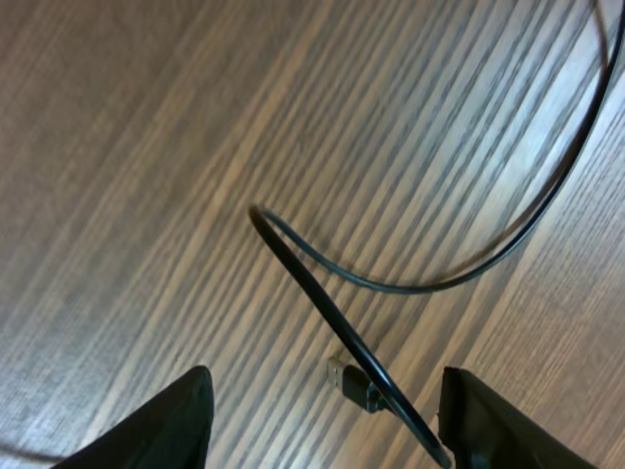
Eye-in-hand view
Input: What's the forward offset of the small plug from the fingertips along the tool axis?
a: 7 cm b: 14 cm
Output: a
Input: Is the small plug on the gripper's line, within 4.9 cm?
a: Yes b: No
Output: b
